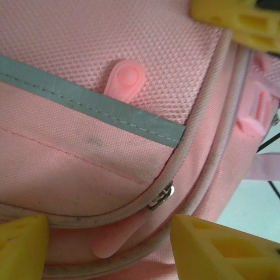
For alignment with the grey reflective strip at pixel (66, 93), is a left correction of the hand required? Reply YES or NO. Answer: YES
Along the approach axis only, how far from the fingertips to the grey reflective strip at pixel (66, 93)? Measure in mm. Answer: Roughly 23 mm
